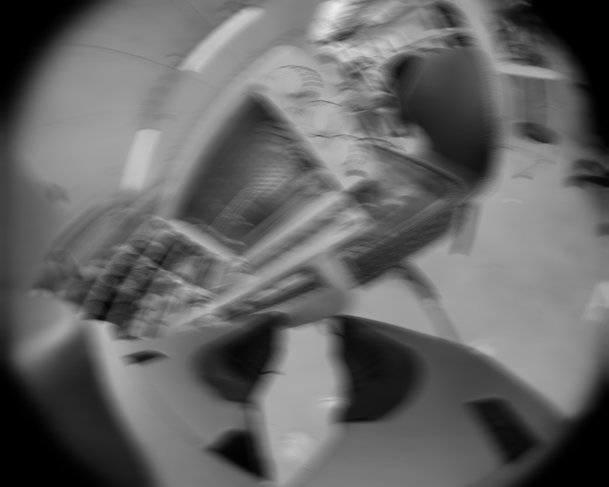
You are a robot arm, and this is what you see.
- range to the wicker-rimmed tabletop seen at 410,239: 0.163 m
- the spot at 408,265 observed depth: 0.428 m
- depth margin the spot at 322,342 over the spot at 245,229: 0.307 m
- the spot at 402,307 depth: 0.594 m
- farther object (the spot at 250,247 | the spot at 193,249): The spot at 193,249
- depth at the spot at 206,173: 0.249 m
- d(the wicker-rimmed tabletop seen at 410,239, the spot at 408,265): 0.350 m
